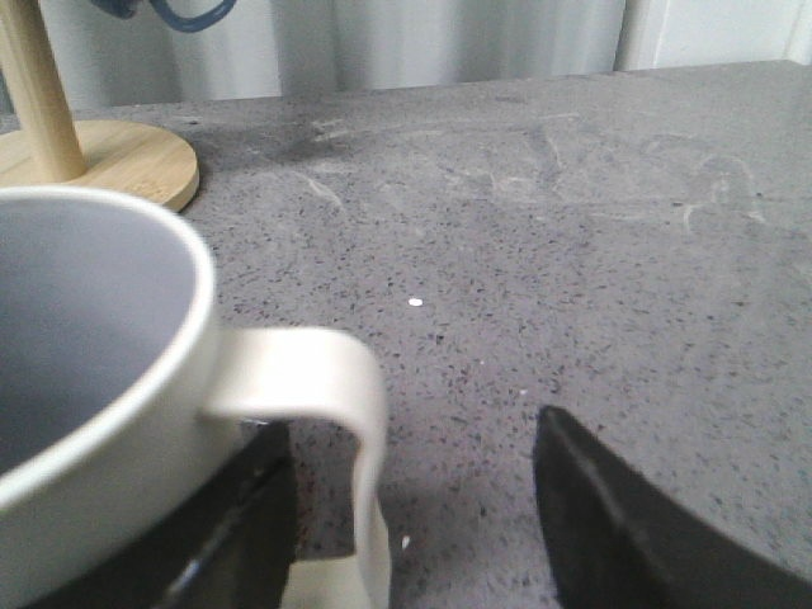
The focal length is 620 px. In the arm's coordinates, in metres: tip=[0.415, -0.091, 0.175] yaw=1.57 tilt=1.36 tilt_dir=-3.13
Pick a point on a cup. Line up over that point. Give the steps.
Cup: pixel (173, 387)
Where the gripper would land: (430, 596)
Error right in the image: about -0.027 m
Error up in the image: about -0.025 m, after correcting for the viewing angle (in raw pixels, the point is above the landing spot)
Image right, in the arm's axes = (cos(yaw), sin(yaw)) = (cos(1.57), sin(1.57)) = (0.001, 1.000)
Image up, in the arm's axes = (-sin(yaw), cos(yaw)) = (-1.000, 0.001)
Move = error right * image right + error up * image up = -0.027 * (0.001, 1.000) + (-0.025) * (-1.000, 0.001) = (0.025, -0.027) m
Target = tip + move = (0.415, -0.091) + (0.025, -0.027) = (0.440, -0.118) m
Distance to move = sqrt(0.025^2 + (-0.027)^2) = 0.037 m
Already lined up (within 0.02 m)? 0.037 >= 0.02, so no
